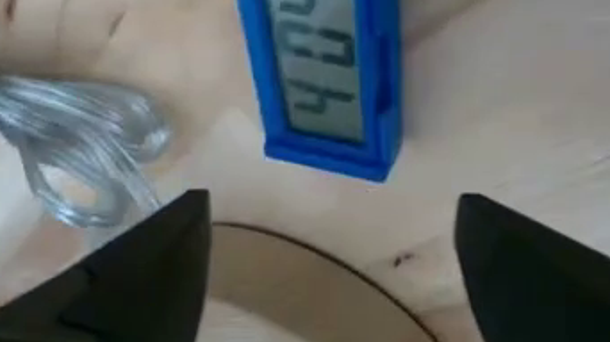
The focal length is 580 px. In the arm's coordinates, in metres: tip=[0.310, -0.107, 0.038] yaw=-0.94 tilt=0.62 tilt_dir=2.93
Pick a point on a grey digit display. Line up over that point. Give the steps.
Grey digit display: at (320, 45)
Spot straight below the gripper: (403, 98)
Offset right in the picture ≈ -0.020 m
Offset up in the picture ≈ 0.012 m
Picture right, in the arm's axes = (cos(yaw), sin(yaw)) = (cos(-0.94), sin(-0.94)) = (0.590, -0.808)
Picture up, in the arm's axes = (-sin(yaw), cos(yaw)) = (0.808, 0.590)
Move = offset right * picture right + offset up * picture up = -0.020 * (0.590, -0.808) + 0.012 * (0.808, 0.590) = (-0.002, 0.023) m
Goal = tip + move = (0.310, -0.107) + (-0.002, 0.023) = (0.308, -0.084) m
Distance to move = sqrt((-0.002)^2 + 0.023^2) = 0.023 m
Lined up to begin with (within 0.02 m)? 0.023 >= 0.02, so no
